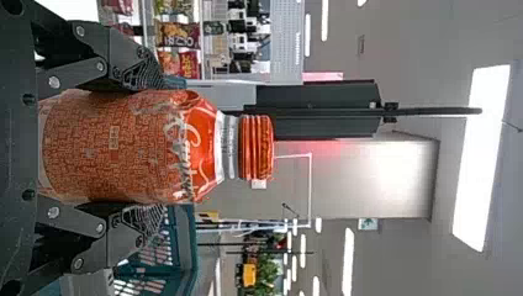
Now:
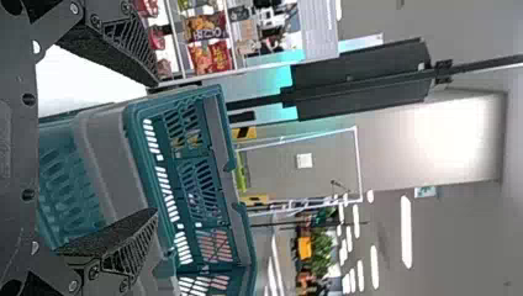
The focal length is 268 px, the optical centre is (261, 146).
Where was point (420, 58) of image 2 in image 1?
[372, 97]
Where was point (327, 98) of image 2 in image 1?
[287, 121]
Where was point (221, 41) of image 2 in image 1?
[192, 51]
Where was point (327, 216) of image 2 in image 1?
[275, 243]
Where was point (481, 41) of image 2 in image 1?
[422, 94]
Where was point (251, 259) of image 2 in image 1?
[192, 264]
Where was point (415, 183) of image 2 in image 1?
[359, 214]
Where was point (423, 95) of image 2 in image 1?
[372, 131]
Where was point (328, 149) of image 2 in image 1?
[283, 173]
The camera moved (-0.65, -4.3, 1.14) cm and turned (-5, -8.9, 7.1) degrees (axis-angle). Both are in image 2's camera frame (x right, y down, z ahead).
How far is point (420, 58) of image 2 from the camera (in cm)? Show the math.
Same point in image 1: (372, 97)
Lens distortion: small
With the camera's turn undone = (372, 97) rotated by (5, 8.9, -7.1) degrees = (418, 50)
Shift in y = 50 − 58 = -8 px, too small to triangulate
Estimated depth ≈ 134.0 cm
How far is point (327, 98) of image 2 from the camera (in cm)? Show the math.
Same point in image 1: (287, 121)
Lens distortion: small
With the camera's turn undone = (287, 121) rotated by (5, 8.9, -7.1) degrees = (326, 90)
Shift in y = 90 − 98 = -8 px, too small to triangulate
Estimated depth ≈ 144.5 cm
